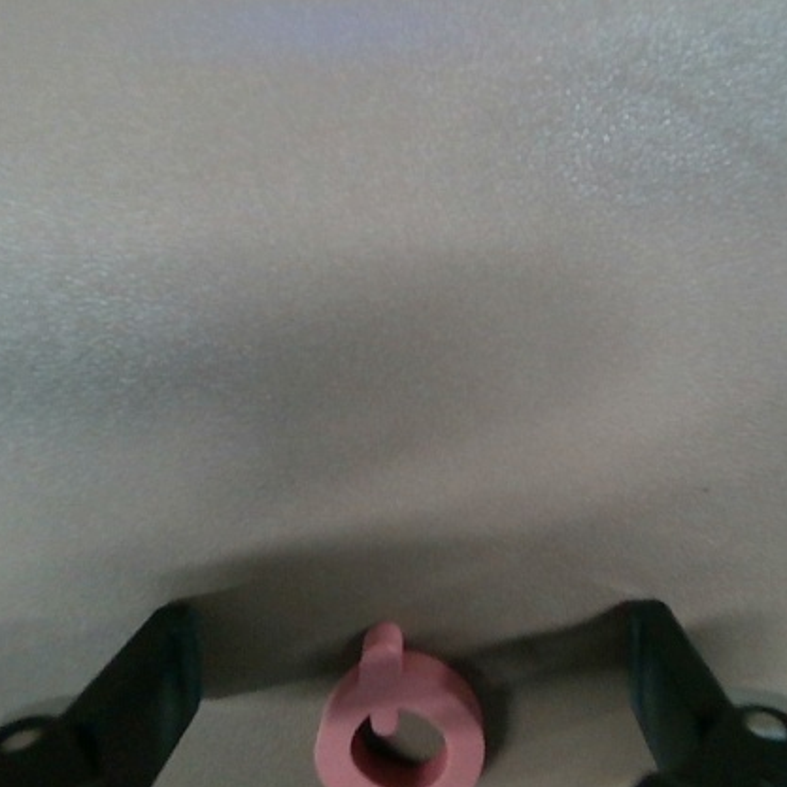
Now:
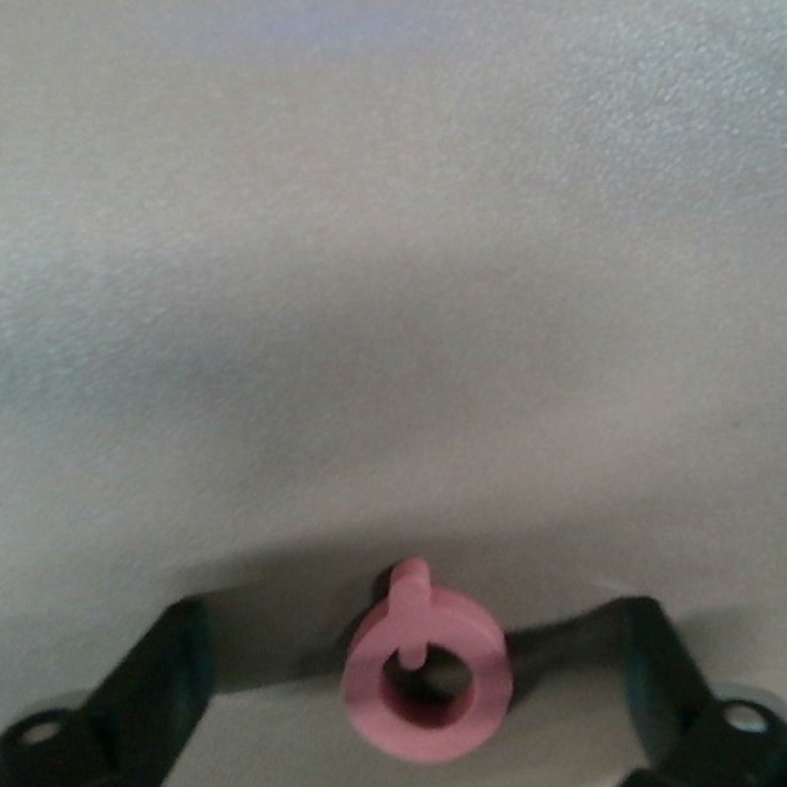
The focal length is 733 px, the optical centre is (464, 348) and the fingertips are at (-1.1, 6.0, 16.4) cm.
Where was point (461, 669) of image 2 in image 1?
[433, 733]
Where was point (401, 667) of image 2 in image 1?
[373, 732]
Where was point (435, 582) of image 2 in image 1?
[407, 647]
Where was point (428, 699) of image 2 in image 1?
[402, 762]
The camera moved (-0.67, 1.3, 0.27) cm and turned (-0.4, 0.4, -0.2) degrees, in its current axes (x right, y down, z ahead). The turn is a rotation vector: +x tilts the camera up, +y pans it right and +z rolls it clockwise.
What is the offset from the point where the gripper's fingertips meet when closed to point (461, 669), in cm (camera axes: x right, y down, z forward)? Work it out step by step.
In image 1: (433, 733)
Lens distortion: small
Corrected for the turn = (433, 733) rotated by (0.4, -0.4, 0.2) degrees = (427, 726)
Parallax in y = 726 - 669 = 57 px
Pixels from centre = 726 - 348 = 378 px
Depth = (focal length × move down - pixels from centre × move ahead) / parallax = (733 × 1.3 - 378 × 0.27) / 57 = (952.9 - 102.06) / 57 = 850.84 / 57 = 14.9 cm
Right of the camera = (x - centre x) × depth / focal length = (461 - 464) × 14.9 / 733 = -0.1 cm
Down from the camera = (y - centre y) × depth / focal length = (669 - 348) × 14.9 / 733 = 6.5 cm
Offset = (right, down, depth) - fingertips = (-0.1, 6.5, 14.9) - (-1.1, 6.0, 16.4) = (1.0, 0.5, -1.5) cm
Is that point where the fingertips would close? yes
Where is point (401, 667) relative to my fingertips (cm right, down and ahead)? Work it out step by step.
In image 1: (373, 732)
Lens distortion: small
Corrected for the turn = (373, 732) rotated by (0.4, -0.4, 0.2) degrees = (367, 726)
Parallax in y = 726 - 667 = 59 px
Pixels from centre = 726 - 348 = 378 px
Depth = (focal length × move down - pixels from centre × move ahead) / parallax = (733 × 1.3 - 378 × 0.27) / 59 = (952.9 - 102.06) / 59 = 850.84 / 59 = 14.4 cm
Right of the camera = (x - centre x) × depth / focal length = (401 - 464) × 14.4 / 733 = -1.2 cm
Down from the camera = (y - centre y) × depth / focal length = (667 - 348) × 14.4 / 733 = 6.3 cm
Offset = (right, down, depth) - fingertips = (-1.2, 6.3, 14.4) - (-1.1, 6.0, 16.4) = (-0.1, 0.3, -2.0) cm
Is that point where the fingertips would close? yes
